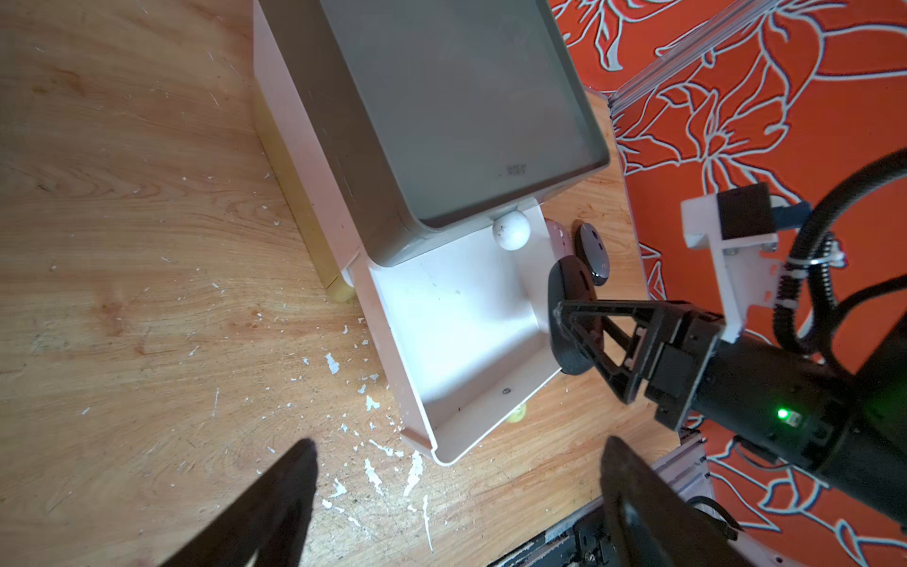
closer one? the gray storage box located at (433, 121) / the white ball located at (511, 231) the gray storage box
